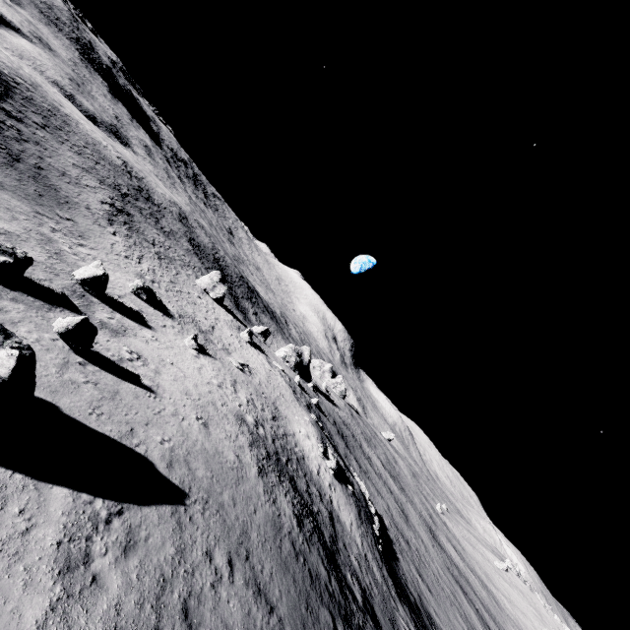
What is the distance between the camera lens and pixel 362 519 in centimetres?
3284

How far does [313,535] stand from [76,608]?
1531 centimetres

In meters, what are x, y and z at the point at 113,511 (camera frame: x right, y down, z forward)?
(-5.78, 5.64, 9.05)

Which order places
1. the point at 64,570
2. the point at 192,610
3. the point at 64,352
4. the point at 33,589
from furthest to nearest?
the point at 64,352 → the point at 192,610 → the point at 64,570 → the point at 33,589

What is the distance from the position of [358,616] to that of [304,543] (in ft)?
15.2

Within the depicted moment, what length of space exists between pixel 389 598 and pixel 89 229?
4876 cm

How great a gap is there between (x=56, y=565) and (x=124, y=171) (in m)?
79.5

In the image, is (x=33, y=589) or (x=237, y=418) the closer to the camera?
(x=33, y=589)

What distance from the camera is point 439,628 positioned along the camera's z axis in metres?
35.8

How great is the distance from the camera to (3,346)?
788cm

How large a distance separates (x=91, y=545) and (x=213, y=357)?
85.1 feet

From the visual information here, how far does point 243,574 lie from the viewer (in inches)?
444

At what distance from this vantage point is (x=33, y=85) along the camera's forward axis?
5366 centimetres

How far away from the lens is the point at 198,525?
1130 cm

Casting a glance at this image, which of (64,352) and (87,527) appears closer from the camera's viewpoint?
(87,527)

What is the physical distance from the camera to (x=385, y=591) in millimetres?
25641

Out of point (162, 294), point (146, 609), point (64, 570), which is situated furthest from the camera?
point (162, 294)

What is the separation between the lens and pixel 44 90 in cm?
5962

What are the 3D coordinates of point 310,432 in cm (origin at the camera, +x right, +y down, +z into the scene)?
(-52, 1370, 3669)

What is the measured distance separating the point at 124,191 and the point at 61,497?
65.7 metres

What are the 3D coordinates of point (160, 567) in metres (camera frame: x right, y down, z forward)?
(-4.33, 7.10, 8.86)

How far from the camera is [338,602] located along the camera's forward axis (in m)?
15.9

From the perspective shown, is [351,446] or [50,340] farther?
[351,446]
